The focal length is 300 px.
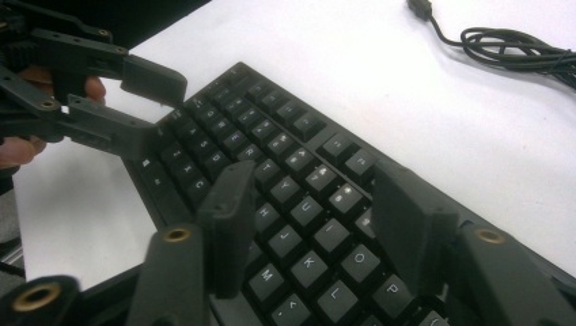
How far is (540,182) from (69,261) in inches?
11.46

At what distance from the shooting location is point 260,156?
0.185 meters

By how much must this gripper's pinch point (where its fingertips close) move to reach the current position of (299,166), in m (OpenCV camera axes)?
(-0.002, -0.007, 0.059)

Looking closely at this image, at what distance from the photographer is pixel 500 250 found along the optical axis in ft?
0.201

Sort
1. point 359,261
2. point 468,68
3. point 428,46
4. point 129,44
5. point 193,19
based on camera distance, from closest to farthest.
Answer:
point 359,261, point 468,68, point 428,46, point 193,19, point 129,44

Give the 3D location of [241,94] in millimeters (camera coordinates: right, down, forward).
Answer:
(-36, -55, 233)

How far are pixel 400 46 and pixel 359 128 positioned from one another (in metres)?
0.095

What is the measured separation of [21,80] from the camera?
0.466 ft

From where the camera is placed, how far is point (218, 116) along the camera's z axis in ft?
0.722

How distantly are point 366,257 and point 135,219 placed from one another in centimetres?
16.1

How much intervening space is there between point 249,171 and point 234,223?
0.025 meters

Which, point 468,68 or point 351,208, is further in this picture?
point 468,68

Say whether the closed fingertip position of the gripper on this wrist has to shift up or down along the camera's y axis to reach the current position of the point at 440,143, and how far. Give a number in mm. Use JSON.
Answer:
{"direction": "up", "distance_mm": 21}

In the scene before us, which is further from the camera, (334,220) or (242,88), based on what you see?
(242,88)

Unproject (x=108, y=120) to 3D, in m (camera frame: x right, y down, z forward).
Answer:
(-0.086, -0.021, 0.141)

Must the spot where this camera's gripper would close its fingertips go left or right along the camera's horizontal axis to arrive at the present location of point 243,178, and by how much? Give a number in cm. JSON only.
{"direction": "left", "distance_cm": 2.2}

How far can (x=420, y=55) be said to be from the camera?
23.5cm

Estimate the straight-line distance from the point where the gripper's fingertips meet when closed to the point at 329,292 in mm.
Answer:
51

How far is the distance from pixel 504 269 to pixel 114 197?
24.2 centimetres

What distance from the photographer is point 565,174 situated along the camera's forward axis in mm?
153

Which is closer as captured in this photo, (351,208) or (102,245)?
(351,208)

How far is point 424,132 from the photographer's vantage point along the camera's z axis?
0.625 feet

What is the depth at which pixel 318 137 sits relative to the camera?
0.606 ft

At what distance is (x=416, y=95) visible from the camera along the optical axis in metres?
0.211

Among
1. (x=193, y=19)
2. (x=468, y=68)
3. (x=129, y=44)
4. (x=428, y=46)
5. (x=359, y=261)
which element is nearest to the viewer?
(x=359, y=261)

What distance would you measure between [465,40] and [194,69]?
0.244m

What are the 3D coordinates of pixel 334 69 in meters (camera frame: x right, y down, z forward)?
(0.041, -0.080, 0.249)
